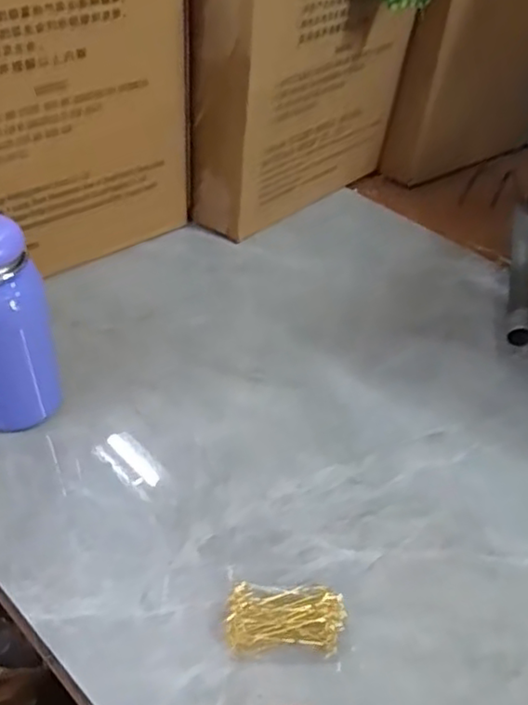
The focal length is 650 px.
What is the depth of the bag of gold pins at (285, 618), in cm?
39.7
